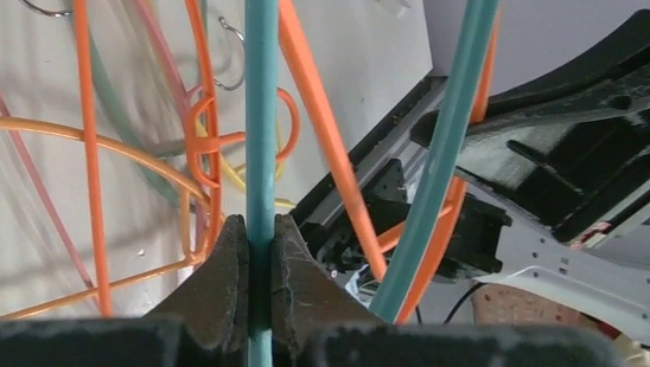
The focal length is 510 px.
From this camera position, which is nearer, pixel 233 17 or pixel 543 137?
pixel 543 137

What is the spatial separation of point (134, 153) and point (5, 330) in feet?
0.949

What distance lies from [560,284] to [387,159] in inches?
9.10

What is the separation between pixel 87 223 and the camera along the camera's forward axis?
1.036 ft

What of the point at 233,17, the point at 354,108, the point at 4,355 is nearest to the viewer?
the point at 4,355

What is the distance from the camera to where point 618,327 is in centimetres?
52.3

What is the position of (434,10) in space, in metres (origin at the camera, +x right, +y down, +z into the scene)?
(0.155, -0.249, 0.740)

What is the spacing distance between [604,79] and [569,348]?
23.2 centimetres

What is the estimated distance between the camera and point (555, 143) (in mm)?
236

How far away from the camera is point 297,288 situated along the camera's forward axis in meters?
0.090

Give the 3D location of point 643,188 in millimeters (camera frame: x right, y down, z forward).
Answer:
(135, 2, 234)

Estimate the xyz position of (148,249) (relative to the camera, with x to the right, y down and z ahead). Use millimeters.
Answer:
(-128, 48, 359)

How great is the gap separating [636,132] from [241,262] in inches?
7.84

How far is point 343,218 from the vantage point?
55.9 centimetres

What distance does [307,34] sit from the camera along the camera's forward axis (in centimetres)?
48.7

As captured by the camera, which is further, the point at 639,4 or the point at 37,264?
the point at 639,4

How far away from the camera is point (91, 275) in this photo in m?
0.322

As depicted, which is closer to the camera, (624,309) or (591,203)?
(591,203)

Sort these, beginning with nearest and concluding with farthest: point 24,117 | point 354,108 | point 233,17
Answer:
point 24,117
point 233,17
point 354,108

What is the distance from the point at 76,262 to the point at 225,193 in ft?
0.463

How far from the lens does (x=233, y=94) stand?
41.2 cm

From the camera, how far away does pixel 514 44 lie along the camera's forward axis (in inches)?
28.36

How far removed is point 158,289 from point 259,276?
11.92 inches
